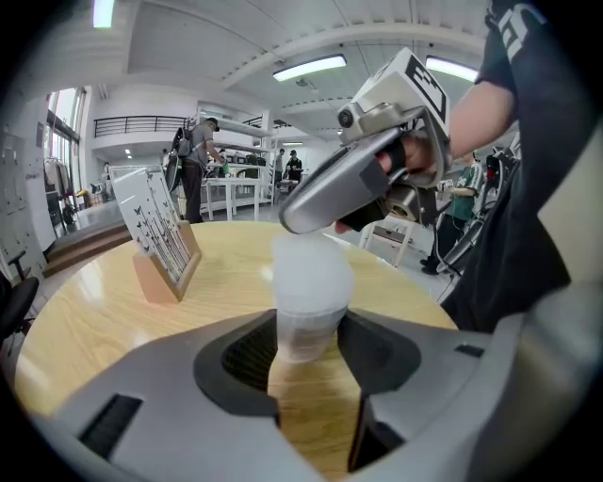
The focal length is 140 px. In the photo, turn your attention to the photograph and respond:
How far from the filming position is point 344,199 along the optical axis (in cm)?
10.2

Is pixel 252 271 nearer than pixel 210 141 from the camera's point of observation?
Yes

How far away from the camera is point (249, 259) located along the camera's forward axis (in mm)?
217

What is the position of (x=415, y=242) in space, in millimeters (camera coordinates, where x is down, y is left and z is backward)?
(33, -2266, -2446)

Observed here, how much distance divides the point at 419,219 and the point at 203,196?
3.54 m

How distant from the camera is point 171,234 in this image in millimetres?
142

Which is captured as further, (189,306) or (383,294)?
(383,294)

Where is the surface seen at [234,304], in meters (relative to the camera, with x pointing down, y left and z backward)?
(0.070, 0.075, -0.139)

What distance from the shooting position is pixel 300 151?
486.0 centimetres

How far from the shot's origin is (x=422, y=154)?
0.325ft

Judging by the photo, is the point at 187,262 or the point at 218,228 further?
the point at 218,228

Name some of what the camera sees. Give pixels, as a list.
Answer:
- frosted white lid (311, 264)
- translucent cotton swab container (306, 326)

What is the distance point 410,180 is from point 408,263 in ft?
7.37

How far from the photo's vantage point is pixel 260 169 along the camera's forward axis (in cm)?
355.8

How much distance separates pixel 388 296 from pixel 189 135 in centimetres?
230.2

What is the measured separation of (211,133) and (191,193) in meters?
0.83

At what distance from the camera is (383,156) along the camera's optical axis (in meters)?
0.10

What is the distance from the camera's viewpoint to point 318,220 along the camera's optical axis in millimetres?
110
